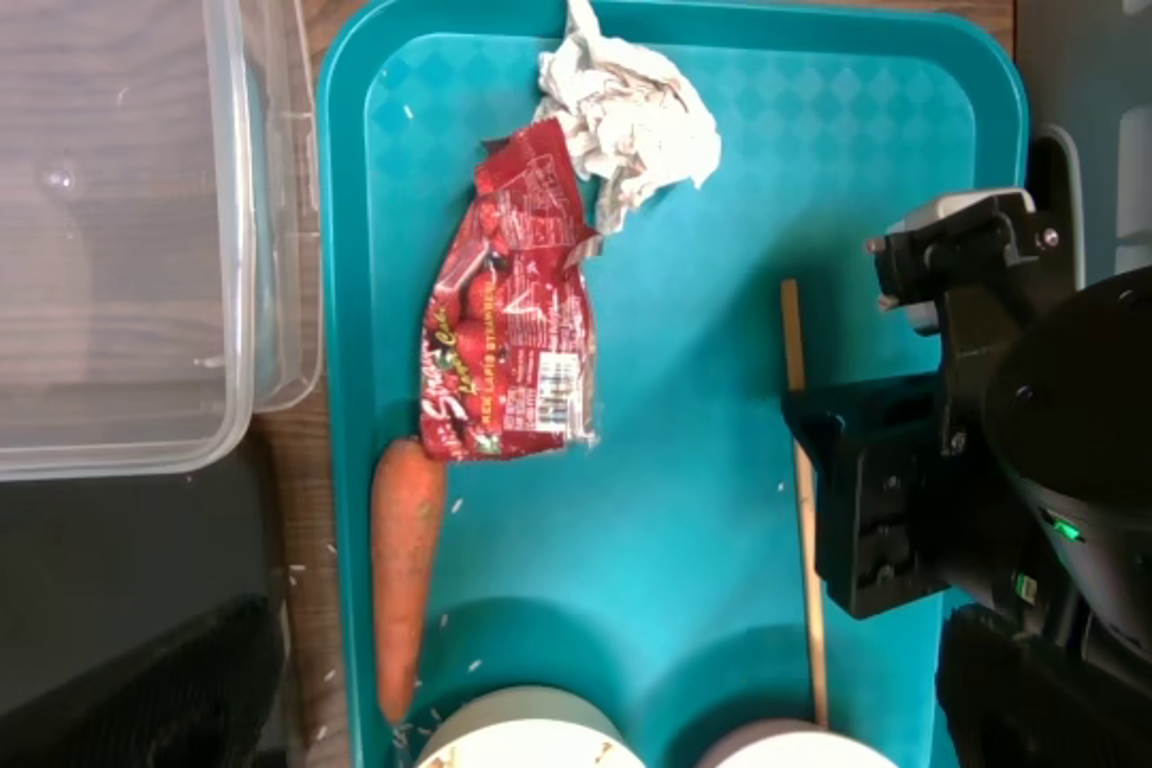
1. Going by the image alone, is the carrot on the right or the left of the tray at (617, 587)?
Left.
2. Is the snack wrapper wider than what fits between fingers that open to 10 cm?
No.
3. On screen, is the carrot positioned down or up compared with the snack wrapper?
Down.
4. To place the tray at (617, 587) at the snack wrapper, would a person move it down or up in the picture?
Up.
